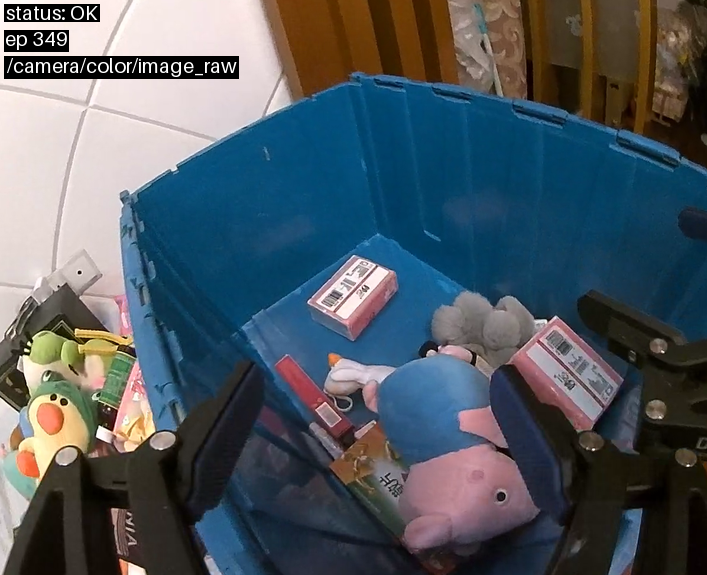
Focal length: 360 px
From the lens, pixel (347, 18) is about 626 mm away.
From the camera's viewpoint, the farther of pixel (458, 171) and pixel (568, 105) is pixel (568, 105).
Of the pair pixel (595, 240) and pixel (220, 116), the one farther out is pixel (220, 116).
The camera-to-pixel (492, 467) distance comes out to 237 mm.
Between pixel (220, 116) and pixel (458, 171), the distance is 578 mm.
